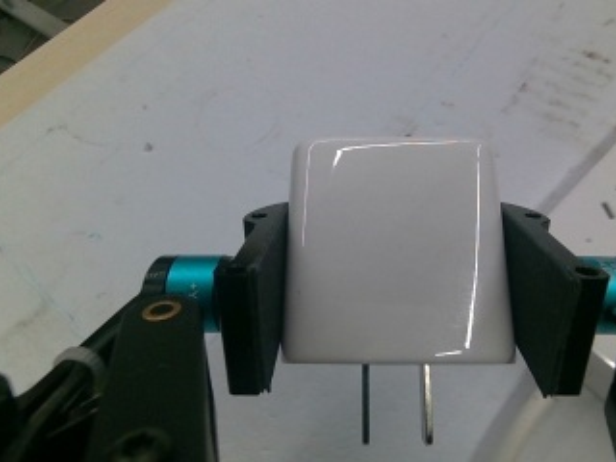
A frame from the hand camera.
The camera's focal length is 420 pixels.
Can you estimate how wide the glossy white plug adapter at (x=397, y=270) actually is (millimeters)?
41 mm
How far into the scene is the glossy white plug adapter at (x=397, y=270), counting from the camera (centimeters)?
7.8 cm
